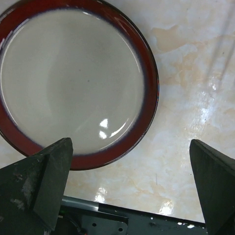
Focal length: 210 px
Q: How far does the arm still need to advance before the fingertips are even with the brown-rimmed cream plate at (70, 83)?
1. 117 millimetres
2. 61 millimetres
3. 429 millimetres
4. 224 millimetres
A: 1. 117 millimetres
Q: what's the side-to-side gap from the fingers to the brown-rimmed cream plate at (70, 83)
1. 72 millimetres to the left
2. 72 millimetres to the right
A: 1. 72 millimetres to the left
